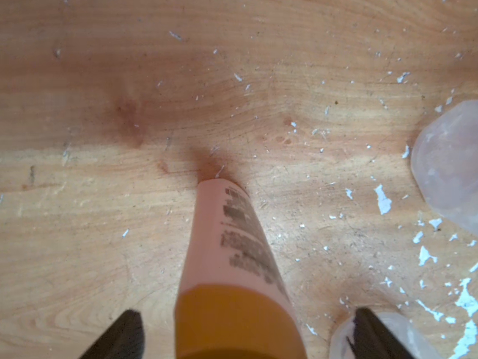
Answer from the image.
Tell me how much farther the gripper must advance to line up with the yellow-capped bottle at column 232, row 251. Roughly 6 millimeters.
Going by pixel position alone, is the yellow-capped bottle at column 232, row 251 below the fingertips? No.
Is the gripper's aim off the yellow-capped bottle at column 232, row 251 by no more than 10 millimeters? No
